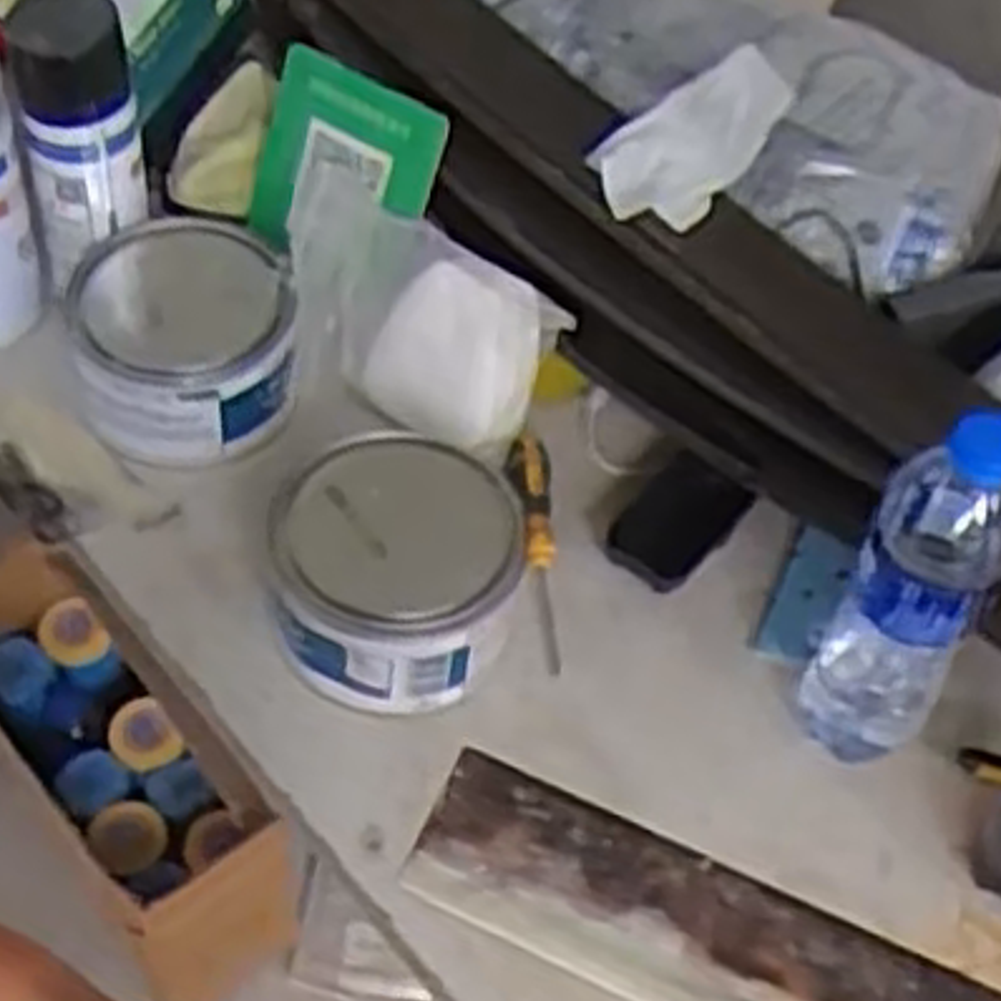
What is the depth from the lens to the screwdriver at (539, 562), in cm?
90.4
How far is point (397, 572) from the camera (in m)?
0.807
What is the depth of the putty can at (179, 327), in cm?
94.3
